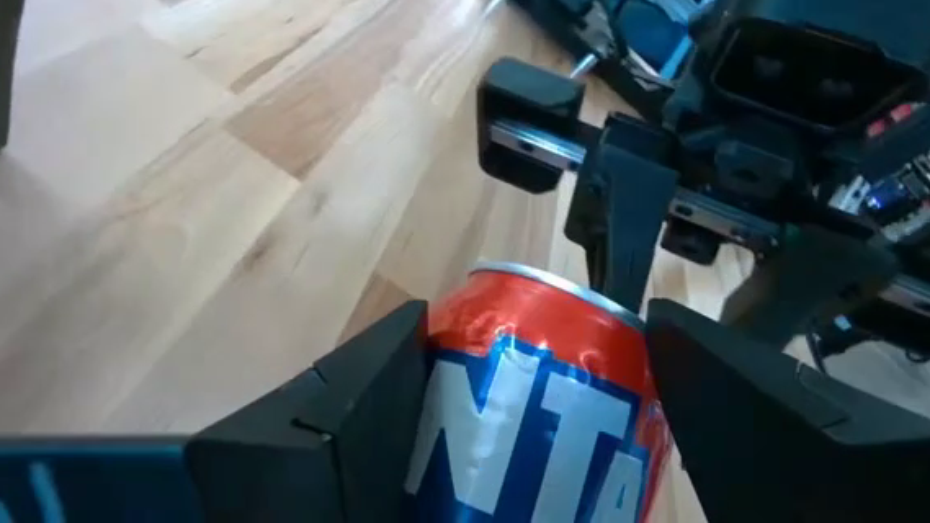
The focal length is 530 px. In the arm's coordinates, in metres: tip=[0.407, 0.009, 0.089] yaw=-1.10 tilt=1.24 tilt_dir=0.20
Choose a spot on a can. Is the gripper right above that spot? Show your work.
Can: pixel (545, 433)
Spot straight below the gripper: (544, 326)
Error right in the picture ~ -0.002 m
Error up in the picture ~ -0.024 m
Picture right, in the arm's axes = (cos(yaw), sin(yaw)) = (cos(-1.10), sin(-1.10)) = (0.454, -0.891)
Picture up, in the arm's axes = (-sin(yaw), cos(yaw)) = (0.891, 0.454)
Move = error right * picture right + error up * picture up = -0.002 * (0.454, -0.891) + (-0.024) * (0.891, 0.454) = (-0.022, -0.009) m
New position = tip + move = (0.407, 0.009) + (-0.022, -0.009) = (0.385, 0.000) m
Length of the move = sqrt((-0.022)**2 + (-0.009)**2) = 0.024 m
Lined up (within 0.02 m)? 0.024 >= 0.02, so no
